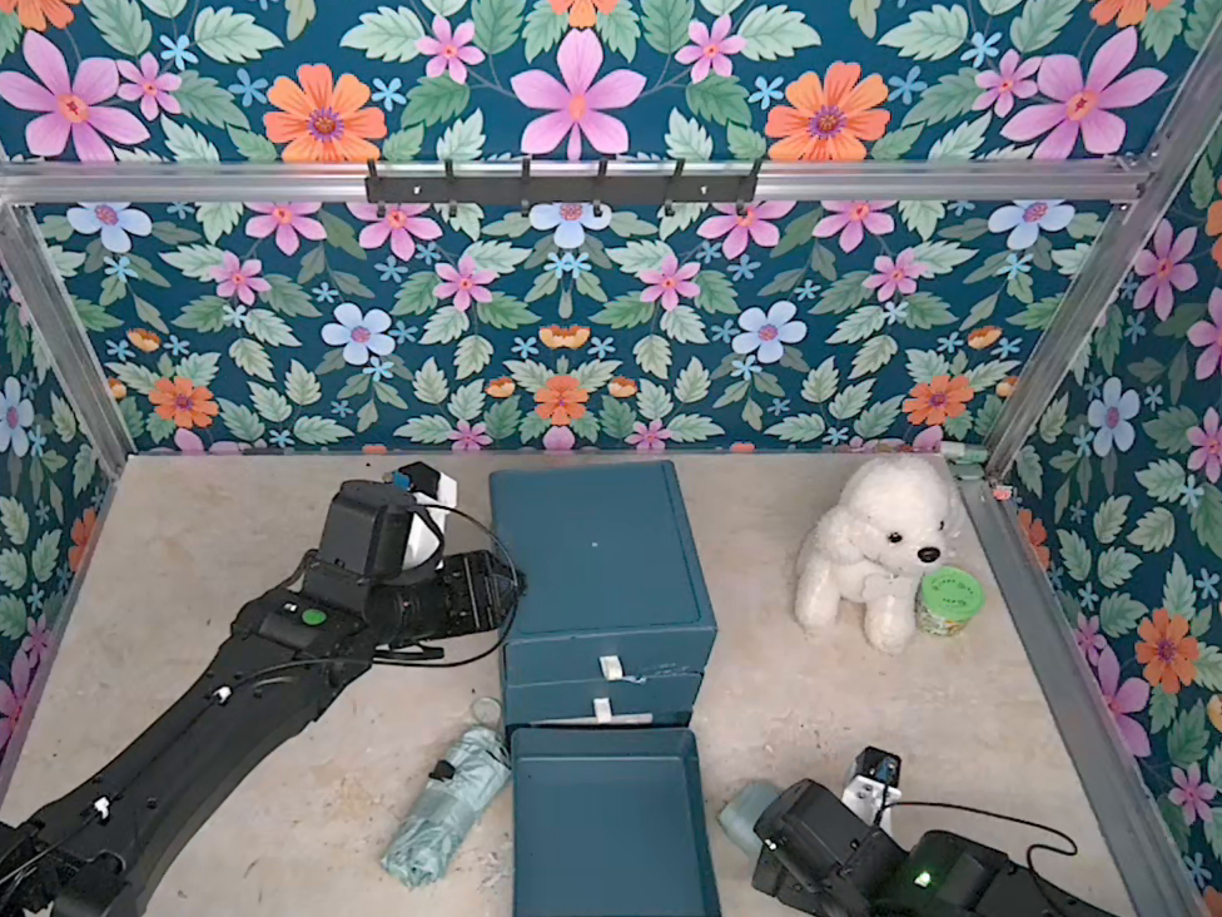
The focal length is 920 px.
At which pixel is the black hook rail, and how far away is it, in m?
(602, 191), 0.936 m
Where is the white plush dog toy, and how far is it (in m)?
(895, 521), 0.923 m
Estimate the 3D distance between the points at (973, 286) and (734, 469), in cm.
35.0
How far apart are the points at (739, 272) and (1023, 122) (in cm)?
30.7
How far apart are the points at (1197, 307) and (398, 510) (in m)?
0.835
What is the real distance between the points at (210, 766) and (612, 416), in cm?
82.1
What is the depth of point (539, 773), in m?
0.940
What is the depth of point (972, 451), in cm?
123.8
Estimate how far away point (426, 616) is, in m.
0.717
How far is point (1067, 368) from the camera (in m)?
1.118
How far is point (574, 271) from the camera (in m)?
1.056
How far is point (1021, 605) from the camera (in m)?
1.115
